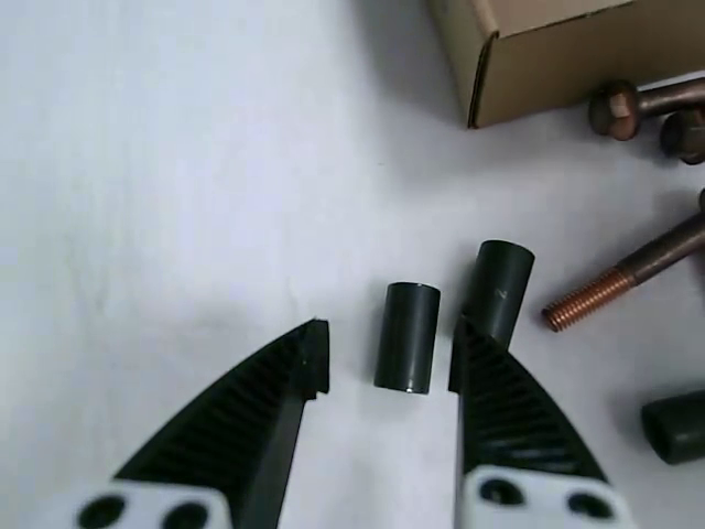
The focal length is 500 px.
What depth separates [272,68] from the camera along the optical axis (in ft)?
0.651

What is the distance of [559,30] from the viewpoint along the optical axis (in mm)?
140

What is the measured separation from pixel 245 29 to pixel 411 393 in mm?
156

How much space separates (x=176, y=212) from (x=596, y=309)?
0.150 m

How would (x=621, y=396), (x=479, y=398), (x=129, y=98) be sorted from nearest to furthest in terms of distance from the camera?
(x=479, y=398), (x=621, y=396), (x=129, y=98)

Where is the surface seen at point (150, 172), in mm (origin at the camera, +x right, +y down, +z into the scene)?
(-75, -34, 194)

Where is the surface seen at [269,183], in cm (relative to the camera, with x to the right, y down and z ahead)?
(-2.8, -2.9, 18.7)

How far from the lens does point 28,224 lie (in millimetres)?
194

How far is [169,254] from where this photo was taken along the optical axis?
18.5cm

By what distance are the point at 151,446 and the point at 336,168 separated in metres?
0.123

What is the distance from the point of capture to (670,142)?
0.164 m

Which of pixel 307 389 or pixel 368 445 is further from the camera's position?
pixel 368 445

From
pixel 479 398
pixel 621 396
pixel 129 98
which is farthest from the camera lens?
pixel 129 98

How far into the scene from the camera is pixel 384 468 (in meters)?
0.160

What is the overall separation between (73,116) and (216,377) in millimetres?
122

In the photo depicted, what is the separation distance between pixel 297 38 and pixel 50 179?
113 millimetres

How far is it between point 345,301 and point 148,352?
0.072 m

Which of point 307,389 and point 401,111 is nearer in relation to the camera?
point 307,389

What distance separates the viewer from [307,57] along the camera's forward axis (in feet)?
0.649

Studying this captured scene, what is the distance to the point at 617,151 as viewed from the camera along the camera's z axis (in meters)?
0.175

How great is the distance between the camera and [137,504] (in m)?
0.072

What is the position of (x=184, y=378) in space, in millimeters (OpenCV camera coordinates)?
(-55, 41, 174)

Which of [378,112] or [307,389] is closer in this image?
[307,389]
